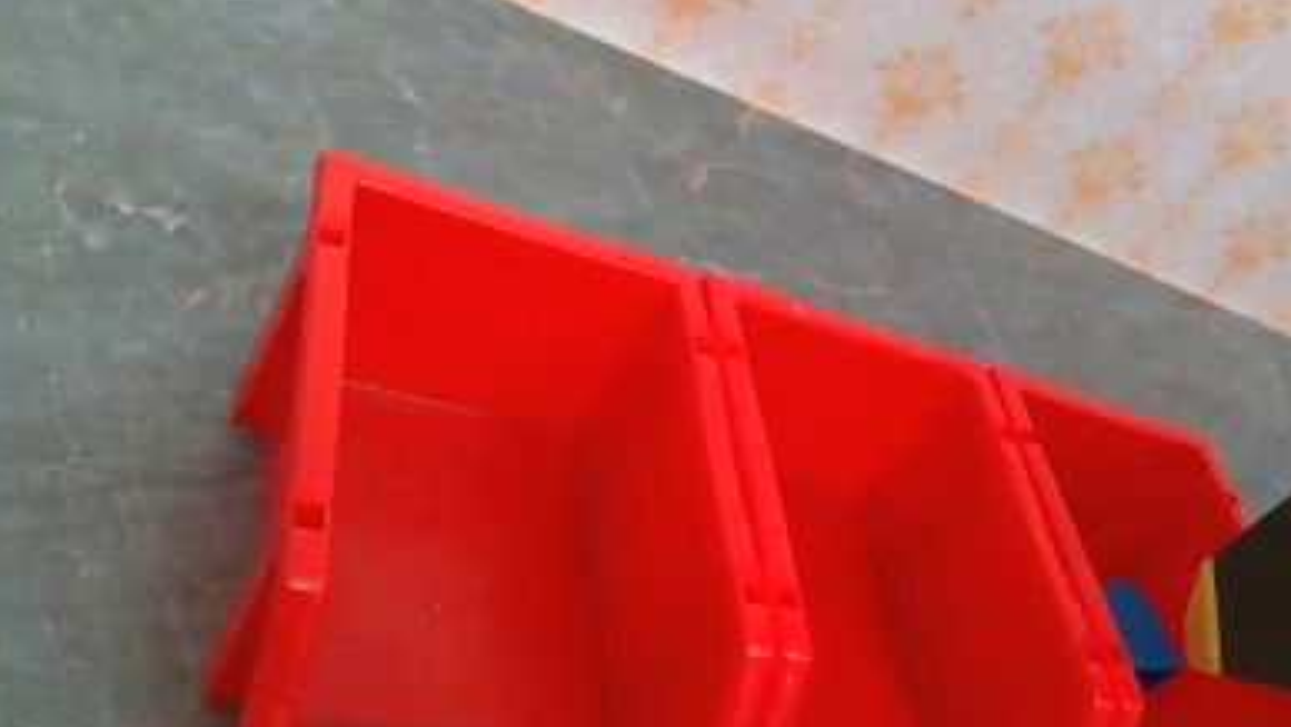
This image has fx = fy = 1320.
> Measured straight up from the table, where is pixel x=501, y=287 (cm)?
5.8 centimeters
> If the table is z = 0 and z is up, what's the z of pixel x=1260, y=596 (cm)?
13.2 centimeters
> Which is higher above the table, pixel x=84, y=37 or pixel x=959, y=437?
Pixel x=959, y=437
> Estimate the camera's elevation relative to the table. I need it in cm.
31.0 centimeters
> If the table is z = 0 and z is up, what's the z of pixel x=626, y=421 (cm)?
4.0 centimeters
